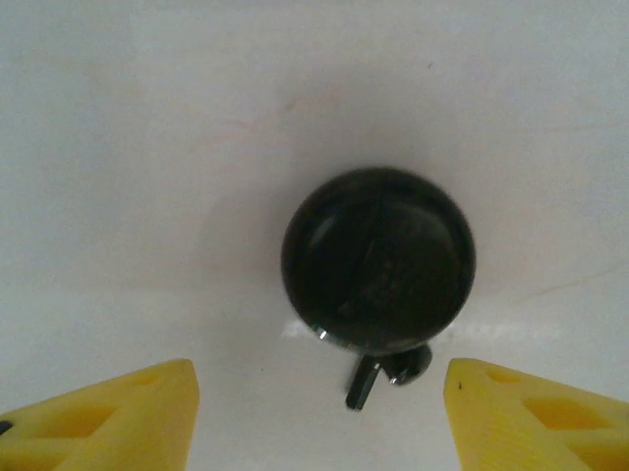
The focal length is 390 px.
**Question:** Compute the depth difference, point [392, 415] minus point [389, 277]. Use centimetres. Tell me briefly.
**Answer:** From the viewpoint, point [392, 415] is farther than point [389, 277] by approximately 3.6 centimeters.

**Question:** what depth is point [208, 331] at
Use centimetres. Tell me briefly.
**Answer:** Point [208, 331] appears at a camera distance of 12.0 centimeters.

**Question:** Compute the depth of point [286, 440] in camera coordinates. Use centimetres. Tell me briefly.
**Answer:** Relative to the camera, point [286, 440] sits at a depth of 13.2 centimeters.

